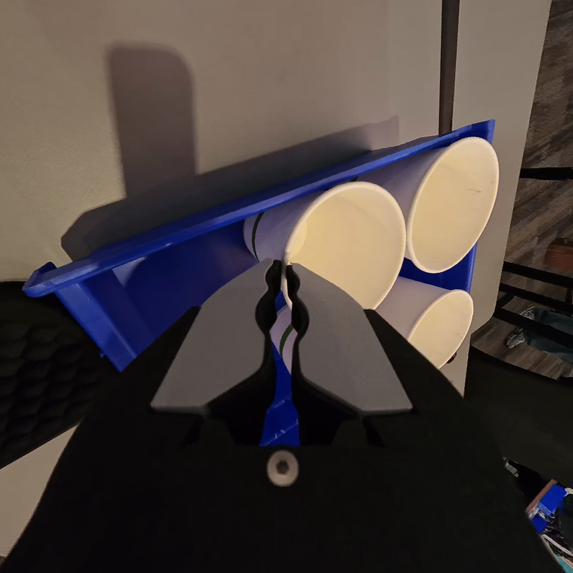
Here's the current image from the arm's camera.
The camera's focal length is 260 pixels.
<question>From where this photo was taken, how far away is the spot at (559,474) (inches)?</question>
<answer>33.7 inches</answer>
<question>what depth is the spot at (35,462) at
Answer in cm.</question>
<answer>22.5 centimetres</answer>
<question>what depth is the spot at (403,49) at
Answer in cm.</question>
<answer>23.9 centimetres</answer>
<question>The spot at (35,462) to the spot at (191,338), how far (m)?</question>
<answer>0.273 metres</answer>
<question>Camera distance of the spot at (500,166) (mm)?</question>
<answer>369 millimetres</answer>
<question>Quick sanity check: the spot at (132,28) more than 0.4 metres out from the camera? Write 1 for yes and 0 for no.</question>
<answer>0</answer>
